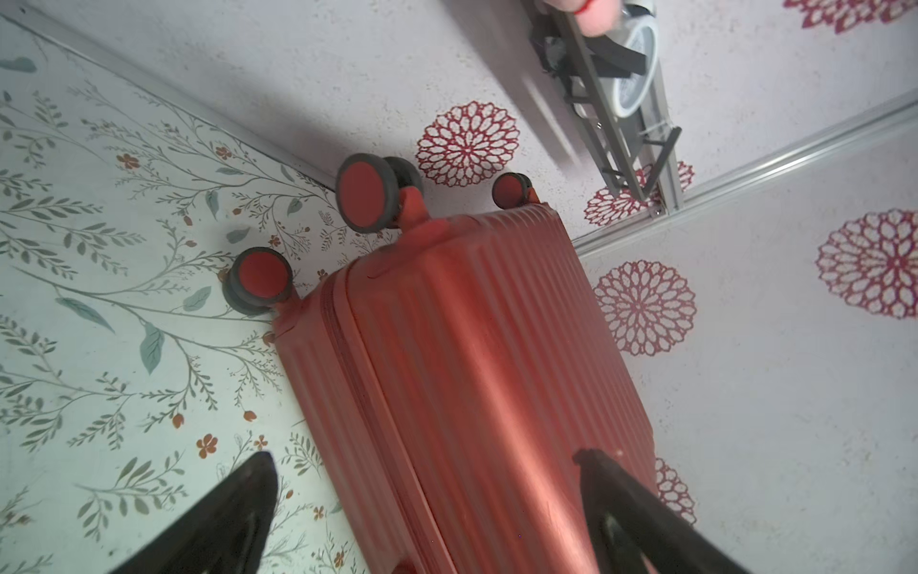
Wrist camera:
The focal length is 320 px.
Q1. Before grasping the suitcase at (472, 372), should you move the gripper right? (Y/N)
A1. Y

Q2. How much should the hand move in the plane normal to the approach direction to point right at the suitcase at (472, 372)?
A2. 2 cm right, 6 cm down

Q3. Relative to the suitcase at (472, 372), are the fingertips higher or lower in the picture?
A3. lower

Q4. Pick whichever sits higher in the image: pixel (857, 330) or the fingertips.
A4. pixel (857, 330)

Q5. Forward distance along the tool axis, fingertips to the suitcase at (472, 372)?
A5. about 10 cm

